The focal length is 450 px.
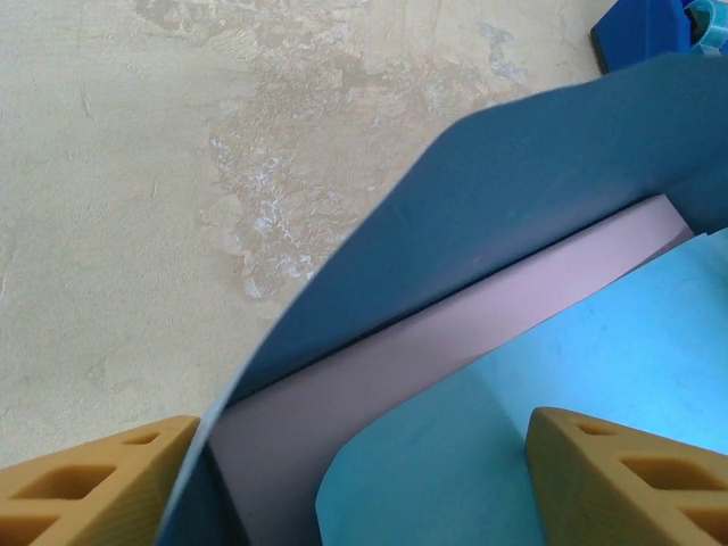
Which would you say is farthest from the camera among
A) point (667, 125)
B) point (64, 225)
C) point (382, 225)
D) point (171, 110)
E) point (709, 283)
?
point (171, 110)

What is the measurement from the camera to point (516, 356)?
10.1cm

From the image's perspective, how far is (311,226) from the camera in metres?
0.26

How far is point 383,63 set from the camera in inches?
12.72

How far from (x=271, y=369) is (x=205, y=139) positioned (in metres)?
0.22

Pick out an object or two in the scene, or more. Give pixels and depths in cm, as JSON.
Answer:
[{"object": "flat gift box", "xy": [455, 329], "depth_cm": 10.2}]

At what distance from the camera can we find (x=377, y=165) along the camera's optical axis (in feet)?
0.95

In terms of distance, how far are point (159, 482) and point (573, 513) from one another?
0.07 meters

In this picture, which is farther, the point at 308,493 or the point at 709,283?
the point at 709,283

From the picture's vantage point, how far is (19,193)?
22.6 cm

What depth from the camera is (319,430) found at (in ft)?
0.28

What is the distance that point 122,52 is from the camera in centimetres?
26.9

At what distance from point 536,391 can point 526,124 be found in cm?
6.2

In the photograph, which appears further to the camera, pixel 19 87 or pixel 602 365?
pixel 19 87

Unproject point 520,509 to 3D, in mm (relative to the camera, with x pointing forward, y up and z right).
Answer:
(87, -47, 32)

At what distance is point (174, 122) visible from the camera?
26.3 centimetres

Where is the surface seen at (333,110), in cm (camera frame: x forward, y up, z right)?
(29.6, 10.7, -1.7)

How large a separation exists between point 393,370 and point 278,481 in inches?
1.23
